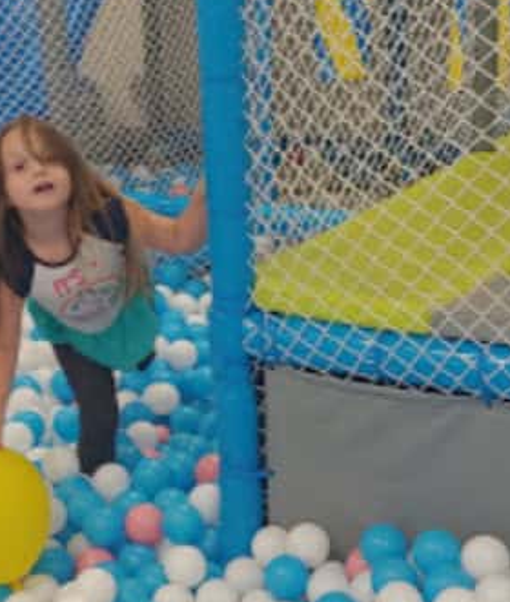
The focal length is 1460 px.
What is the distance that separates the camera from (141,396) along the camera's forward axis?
3535 millimetres

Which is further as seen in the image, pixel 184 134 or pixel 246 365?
pixel 184 134

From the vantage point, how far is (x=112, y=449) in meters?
3.18

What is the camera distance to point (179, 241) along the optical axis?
2812mm

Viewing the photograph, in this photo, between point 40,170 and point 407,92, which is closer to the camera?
point 40,170

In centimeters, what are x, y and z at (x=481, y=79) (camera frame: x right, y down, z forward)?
(70, -69, 454)

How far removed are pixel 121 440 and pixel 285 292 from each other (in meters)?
0.91

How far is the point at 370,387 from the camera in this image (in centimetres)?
253

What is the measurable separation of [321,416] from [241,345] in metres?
0.19

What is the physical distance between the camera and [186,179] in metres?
5.44

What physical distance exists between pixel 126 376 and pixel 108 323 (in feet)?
2.25

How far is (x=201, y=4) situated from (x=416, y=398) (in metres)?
0.76

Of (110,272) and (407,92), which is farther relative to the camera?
(407,92)

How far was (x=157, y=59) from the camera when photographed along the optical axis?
619 centimetres

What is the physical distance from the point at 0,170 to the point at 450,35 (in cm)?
247

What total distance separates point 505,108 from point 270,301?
2027mm

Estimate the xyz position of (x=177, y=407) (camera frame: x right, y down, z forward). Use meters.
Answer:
(-0.19, 0.26, 3.51)

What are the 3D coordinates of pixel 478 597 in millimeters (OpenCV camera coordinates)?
(361, 479, 2422)

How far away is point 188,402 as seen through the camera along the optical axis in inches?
142

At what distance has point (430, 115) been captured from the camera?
4468 millimetres

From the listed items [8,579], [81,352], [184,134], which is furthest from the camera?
[184,134]

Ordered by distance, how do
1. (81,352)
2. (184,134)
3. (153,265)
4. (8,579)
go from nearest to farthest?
(8,579)
(81,352)
(153,265)
(184,134)

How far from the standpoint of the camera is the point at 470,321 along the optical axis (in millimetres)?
2480
